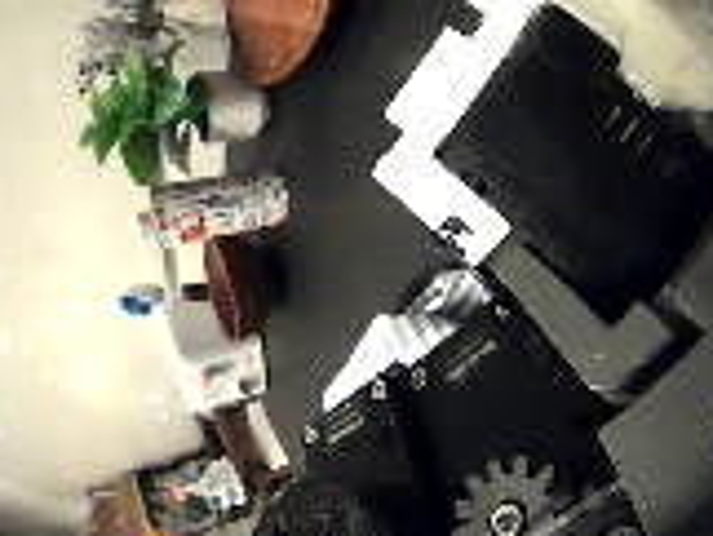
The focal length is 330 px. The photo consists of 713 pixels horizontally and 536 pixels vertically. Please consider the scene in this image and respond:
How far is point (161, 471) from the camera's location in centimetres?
194.4

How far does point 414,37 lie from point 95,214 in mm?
696

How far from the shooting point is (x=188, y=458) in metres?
2.03

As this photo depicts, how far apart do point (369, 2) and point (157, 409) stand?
1670mm

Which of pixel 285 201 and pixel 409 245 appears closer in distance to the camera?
pixel 409 245

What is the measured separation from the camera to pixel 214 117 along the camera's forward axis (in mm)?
352

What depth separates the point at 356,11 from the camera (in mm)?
247

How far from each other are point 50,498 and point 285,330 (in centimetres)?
281.9

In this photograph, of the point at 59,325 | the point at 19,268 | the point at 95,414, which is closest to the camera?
the point at 19,268

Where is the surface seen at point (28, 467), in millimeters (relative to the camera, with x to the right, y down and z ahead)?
(-1676, 1178, 1092)

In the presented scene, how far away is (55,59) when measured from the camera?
1.077ft

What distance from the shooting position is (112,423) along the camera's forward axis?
1188 mm

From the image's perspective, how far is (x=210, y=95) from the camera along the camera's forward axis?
307 millimetres

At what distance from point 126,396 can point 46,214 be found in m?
0.94

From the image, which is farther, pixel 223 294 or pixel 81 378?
pixel 81 378

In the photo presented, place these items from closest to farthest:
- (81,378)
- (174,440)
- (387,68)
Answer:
1. (387,68)
2. (81,378)
3. (174,440)

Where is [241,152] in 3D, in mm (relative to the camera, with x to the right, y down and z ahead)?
(-194, -202, 538)

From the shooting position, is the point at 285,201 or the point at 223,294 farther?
the point at 223,294

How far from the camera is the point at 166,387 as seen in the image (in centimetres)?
121.4

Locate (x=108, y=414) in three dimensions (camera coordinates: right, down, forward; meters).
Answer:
(-1.021, 0.668, 1.125)

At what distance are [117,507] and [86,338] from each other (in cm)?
185.0

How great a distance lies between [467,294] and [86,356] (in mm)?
1125

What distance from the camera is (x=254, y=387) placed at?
2.347 ft
